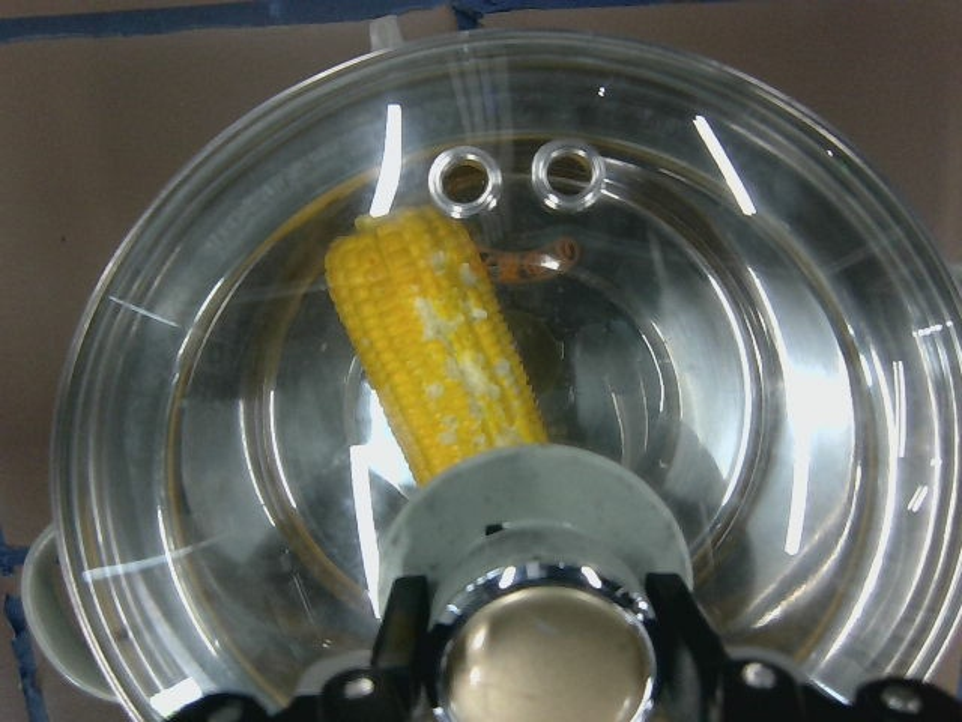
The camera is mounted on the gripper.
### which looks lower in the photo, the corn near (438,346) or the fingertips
the fingertips

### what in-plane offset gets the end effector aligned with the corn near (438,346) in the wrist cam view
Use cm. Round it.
left: 3, then up: 6

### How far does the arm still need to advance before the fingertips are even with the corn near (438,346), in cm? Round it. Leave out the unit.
7

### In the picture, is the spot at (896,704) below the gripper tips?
yes

